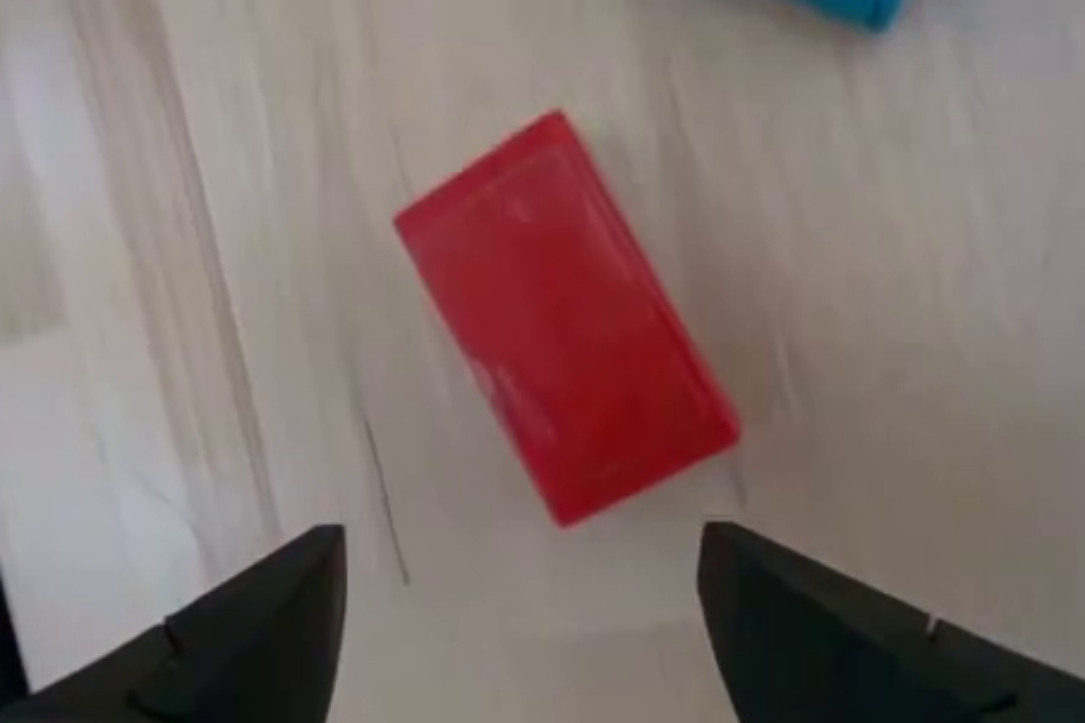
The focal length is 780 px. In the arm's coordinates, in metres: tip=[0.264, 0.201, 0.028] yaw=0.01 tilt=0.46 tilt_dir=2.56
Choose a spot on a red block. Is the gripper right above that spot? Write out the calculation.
Red block: at (564, 314)
Spot straight below the gripper: (575, 522)
Gap right in the image ≈ -0.002 m
Gap up in the image ≈ 0.034 m
Image right, in the arm's axes = (cos(yaw), sin(yaw)) = (cos(0.01), sin(0.01)) = (1.000, 0.010)
Image up, in the arm's axes = (-sin(yaw), cos(yaw)) = (-0.010, 1.000)
Move = gap right × image right + gap up × image up = -0.002 × (1.000, 0.010) + 0.034 × (-0.010, 1.000) = (-0.002, 0.034) m
Goal = tip + move = (0.264, 0.201) + (-0.002, 0.034) = (0.262, 0.235) m
Length of the move = √((-0.002)² + 0.034²) = 0.034 m
Lined up (within 0.02 m)? 0.034 ≥ 0.02, so no
